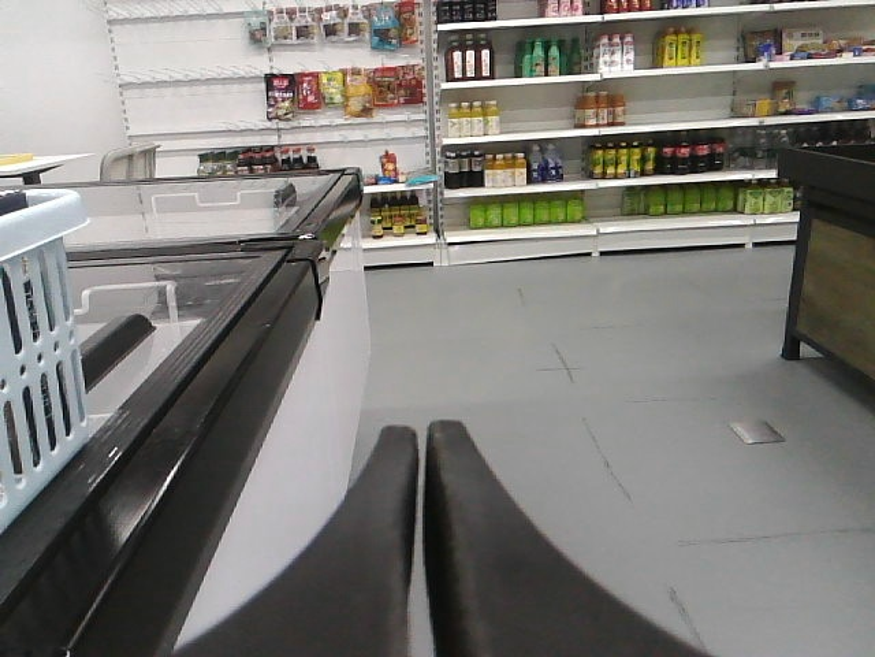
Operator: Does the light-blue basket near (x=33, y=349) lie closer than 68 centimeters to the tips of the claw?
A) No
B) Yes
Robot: B)
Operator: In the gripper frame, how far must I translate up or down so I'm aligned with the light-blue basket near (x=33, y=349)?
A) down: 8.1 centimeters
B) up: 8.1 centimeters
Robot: A)
